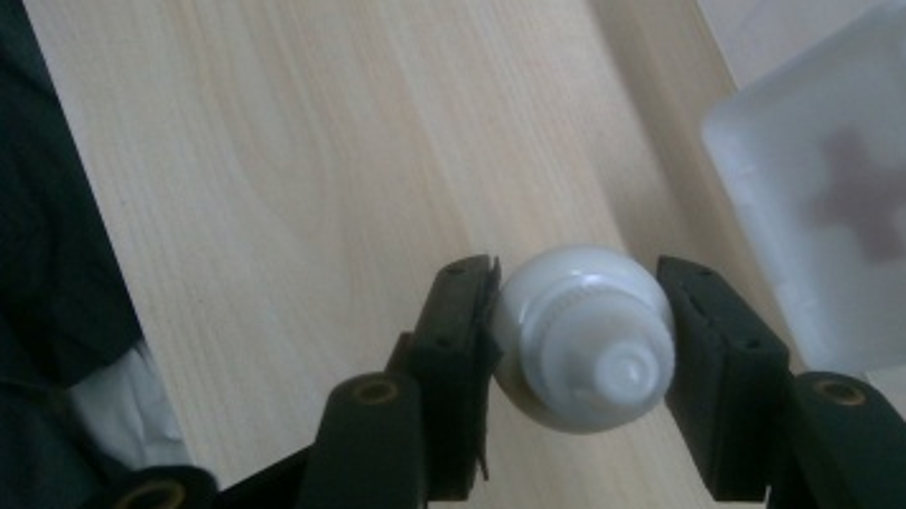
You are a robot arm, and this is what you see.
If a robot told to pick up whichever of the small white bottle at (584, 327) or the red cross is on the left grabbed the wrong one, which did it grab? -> the red cross
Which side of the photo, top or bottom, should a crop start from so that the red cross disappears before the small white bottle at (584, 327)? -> top
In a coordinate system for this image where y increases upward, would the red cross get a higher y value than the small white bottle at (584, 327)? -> yes
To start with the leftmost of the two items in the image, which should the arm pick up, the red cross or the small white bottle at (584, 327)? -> the small white bottle
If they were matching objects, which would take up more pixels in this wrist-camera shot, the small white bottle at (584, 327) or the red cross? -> the small white bottle
